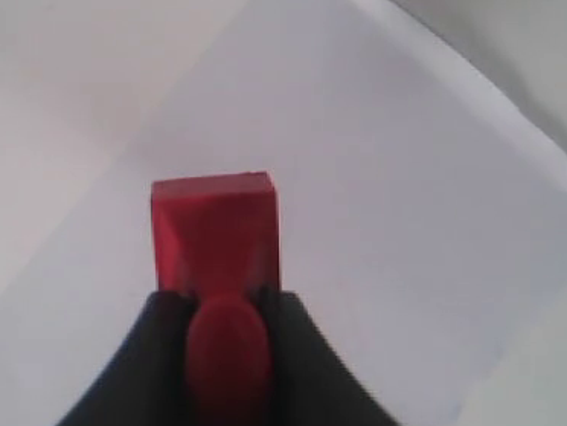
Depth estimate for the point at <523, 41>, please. 18.7 cm or so.
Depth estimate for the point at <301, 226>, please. 18.9 cm or so.
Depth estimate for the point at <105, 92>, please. 18.0 cm or so.
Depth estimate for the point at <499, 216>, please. 19.2 cm or so.
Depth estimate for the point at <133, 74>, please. 18.0 cm or so.
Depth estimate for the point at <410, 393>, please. 19.7 cm or so.
